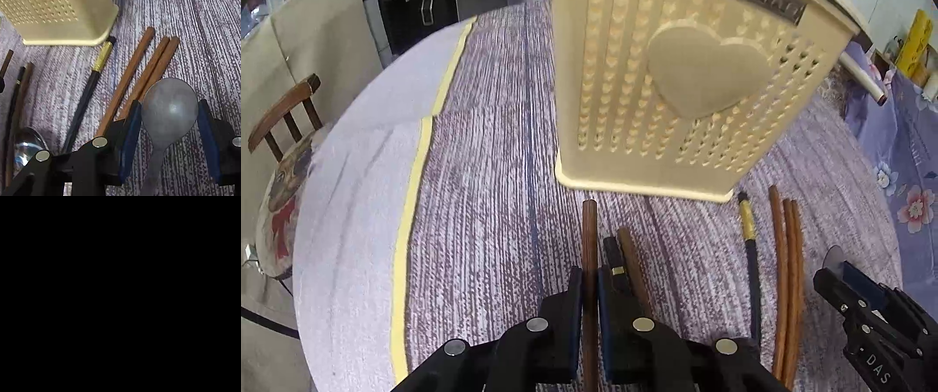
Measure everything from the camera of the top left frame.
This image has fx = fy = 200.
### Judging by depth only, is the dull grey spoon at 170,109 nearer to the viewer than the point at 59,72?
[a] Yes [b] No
[a] Yes

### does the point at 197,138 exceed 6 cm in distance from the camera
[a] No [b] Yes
[b] Yes

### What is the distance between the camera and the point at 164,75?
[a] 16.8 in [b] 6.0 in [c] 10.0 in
[b] 6.0 in

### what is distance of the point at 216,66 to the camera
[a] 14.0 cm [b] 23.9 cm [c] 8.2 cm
[a] 14.0 cm

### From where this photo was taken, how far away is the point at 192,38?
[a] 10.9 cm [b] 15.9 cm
[b] 15.9 cm

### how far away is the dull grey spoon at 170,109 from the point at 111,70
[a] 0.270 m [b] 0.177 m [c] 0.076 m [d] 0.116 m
[c] 0.076 m

